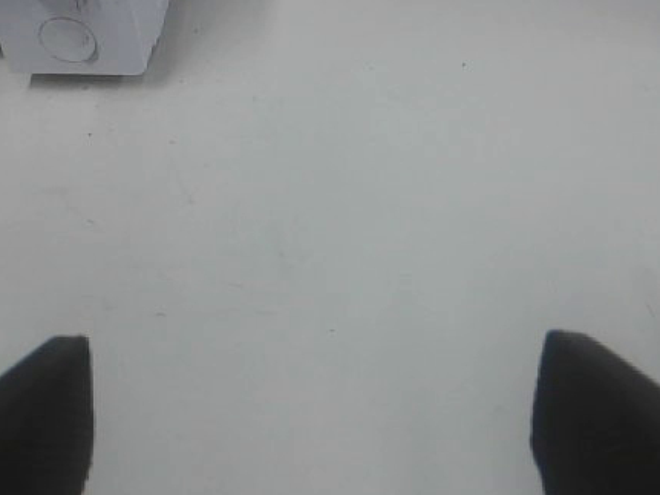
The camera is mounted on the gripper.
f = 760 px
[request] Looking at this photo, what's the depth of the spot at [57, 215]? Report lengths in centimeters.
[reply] Around 44.5 cm
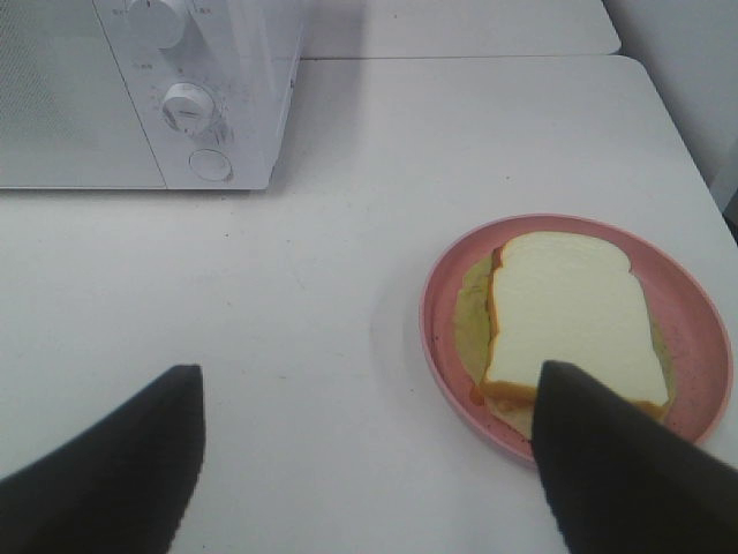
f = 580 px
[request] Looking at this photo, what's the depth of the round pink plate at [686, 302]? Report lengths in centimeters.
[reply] Around 41.8 cm
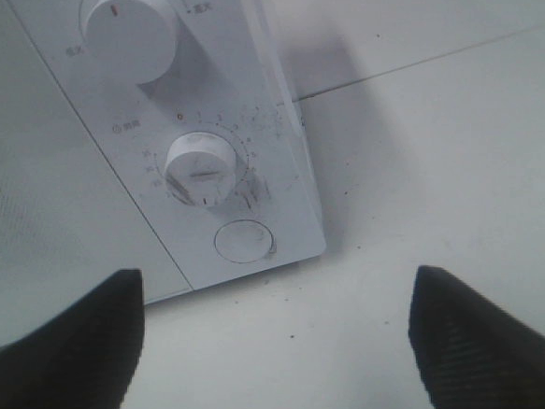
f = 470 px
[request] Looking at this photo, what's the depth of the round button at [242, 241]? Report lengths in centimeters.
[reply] Around 28.1 cm
